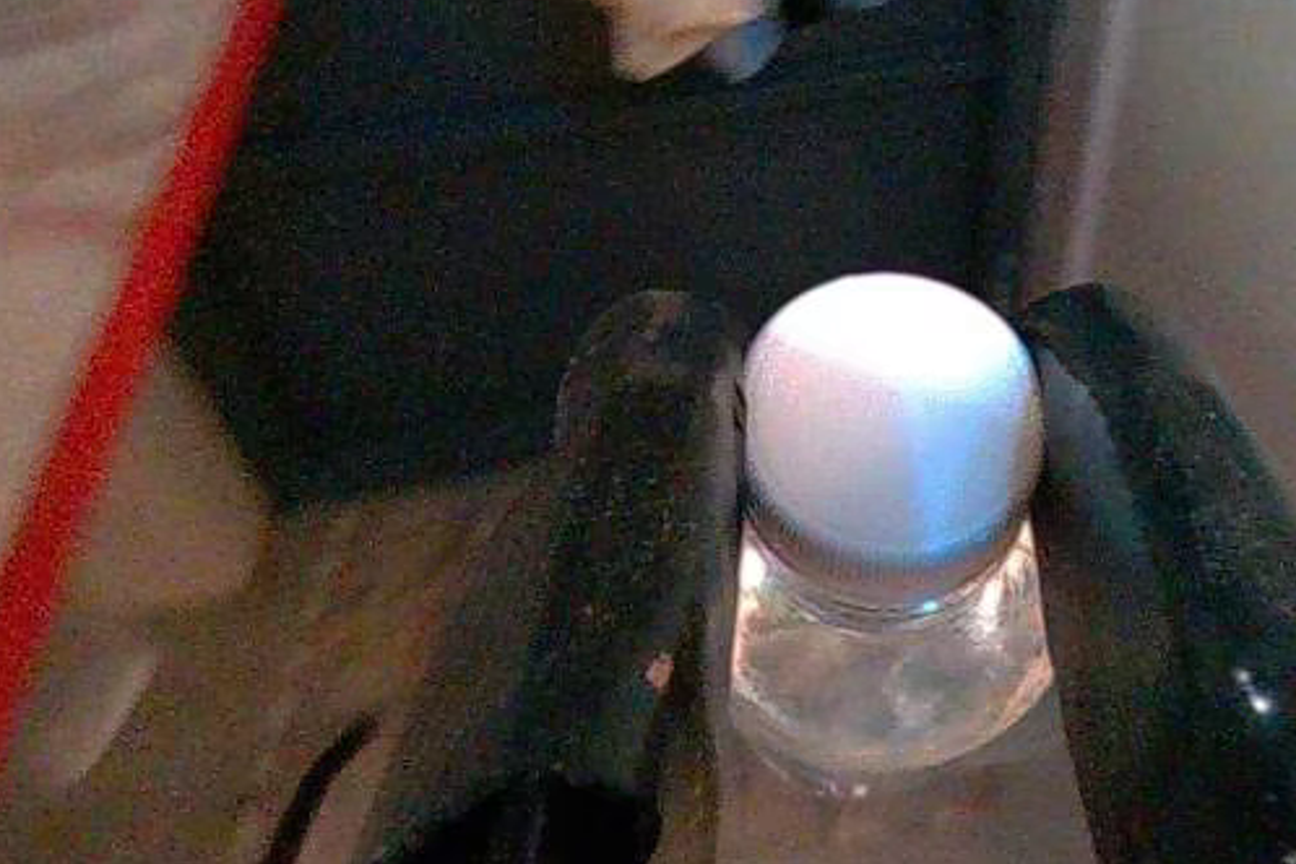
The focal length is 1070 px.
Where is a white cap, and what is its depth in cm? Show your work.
Location: (893, 409)
Edge pixels: (889, 273), (900, 601)
Apparent span = √((900 - 889)² + (601 - 273)²) = 328 px
Real span ≈ 2.8 cm
Depth = focal length × real span / apparent span = 1070 × 2.8 / 328 = 9.1 cm
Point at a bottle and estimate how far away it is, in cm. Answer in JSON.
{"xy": [888, 605], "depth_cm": 8.6}
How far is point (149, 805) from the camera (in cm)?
82.4
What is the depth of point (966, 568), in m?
0.084
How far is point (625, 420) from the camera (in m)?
0.073
